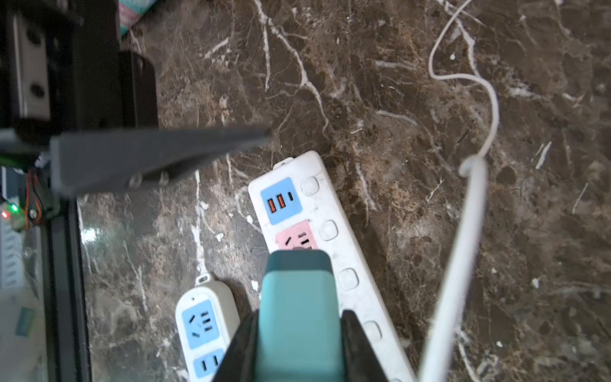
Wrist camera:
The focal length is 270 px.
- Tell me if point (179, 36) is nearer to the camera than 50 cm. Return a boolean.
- True
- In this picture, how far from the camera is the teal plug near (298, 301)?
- Roughly 9.1 cm.
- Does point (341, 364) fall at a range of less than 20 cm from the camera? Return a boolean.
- True
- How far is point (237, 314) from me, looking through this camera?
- Roughly 28.1 cm.
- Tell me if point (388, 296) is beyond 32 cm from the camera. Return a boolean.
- False
